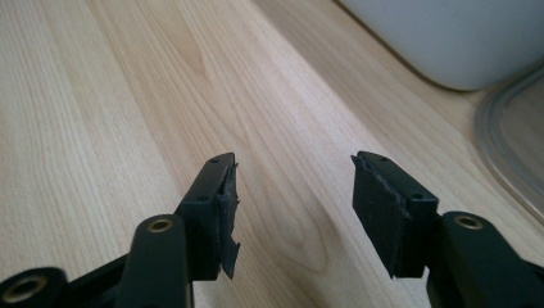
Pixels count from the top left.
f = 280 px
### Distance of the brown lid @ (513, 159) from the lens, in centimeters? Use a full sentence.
The camera sees the brown lid @ (513, 159) at a depth of 13.4 cm.

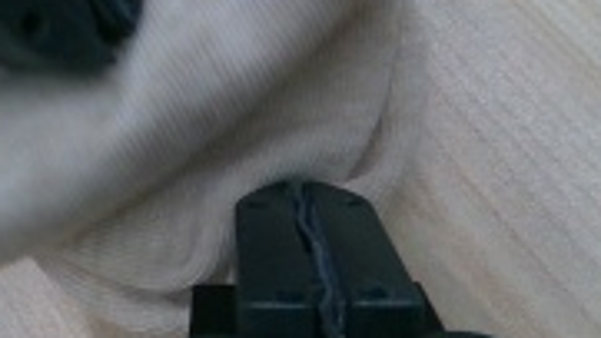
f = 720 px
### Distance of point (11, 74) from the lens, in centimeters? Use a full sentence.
The camera sees point (11, 74) at a depth of 8.8 cm.

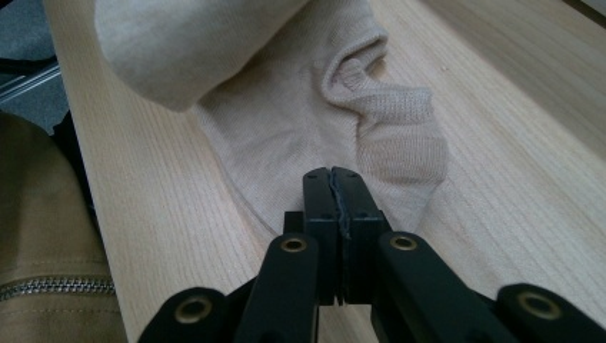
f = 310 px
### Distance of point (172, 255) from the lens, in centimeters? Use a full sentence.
The camera sees point (172, 255) at a depth of 12.0 cm.

